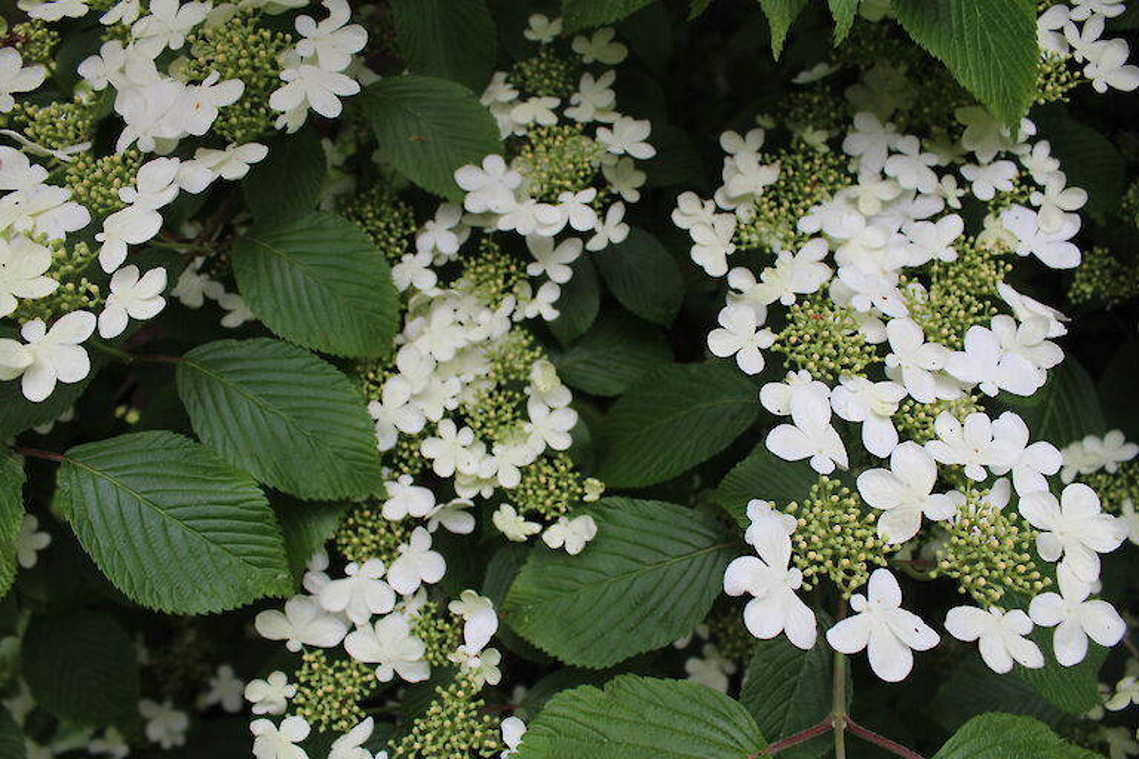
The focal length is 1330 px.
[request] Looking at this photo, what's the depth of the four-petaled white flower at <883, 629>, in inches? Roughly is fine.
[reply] The four-petaled white flower at <883, 629> appears at a camera distance of 15 inches.
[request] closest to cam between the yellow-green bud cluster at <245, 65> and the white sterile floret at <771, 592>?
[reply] Of the two, the yellow-green bud cluster at <245, 65> and the white sterile floret at <771, 592>, the one nearest the camera is the white sterile floret.
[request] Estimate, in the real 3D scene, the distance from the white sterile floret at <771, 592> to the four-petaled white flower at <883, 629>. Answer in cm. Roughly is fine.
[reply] As the crow flies, the white sterile floret at <771, 592> to the four-petaled white flower at <883, 629> is 3 centimetres.
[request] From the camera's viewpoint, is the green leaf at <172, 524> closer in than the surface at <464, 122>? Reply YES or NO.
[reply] YES
